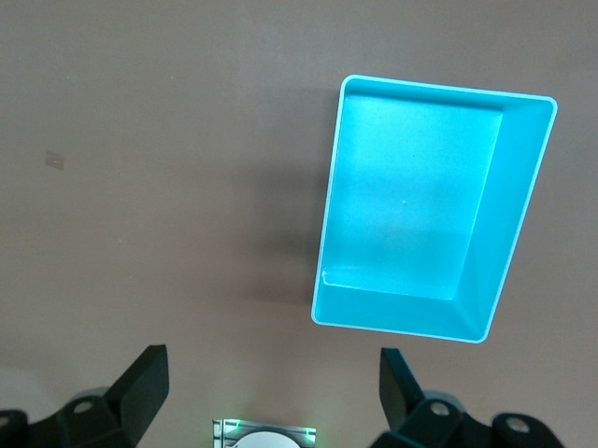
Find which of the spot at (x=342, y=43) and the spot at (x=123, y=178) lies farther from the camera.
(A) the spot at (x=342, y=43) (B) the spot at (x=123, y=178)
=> B
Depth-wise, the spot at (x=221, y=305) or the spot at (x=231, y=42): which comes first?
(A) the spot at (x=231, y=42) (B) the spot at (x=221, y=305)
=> A
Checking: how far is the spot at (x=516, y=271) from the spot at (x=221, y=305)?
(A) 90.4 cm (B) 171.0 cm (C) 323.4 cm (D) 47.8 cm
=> D
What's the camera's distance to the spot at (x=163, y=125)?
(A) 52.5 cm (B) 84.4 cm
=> A
